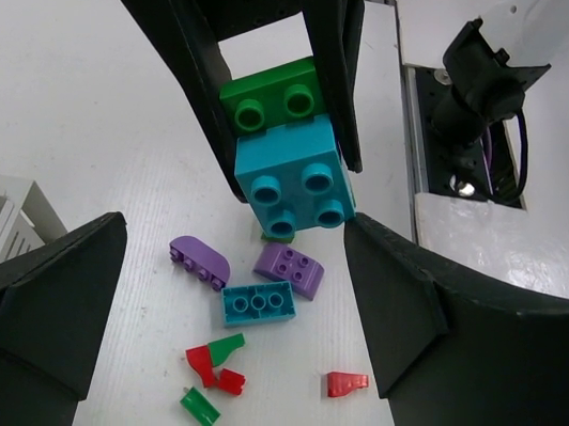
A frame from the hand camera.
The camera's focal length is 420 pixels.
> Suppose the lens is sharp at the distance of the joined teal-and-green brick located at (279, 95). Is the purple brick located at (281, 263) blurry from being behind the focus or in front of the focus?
Behind the focus.
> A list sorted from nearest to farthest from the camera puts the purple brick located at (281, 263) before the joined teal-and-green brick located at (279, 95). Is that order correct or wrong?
Wrong.
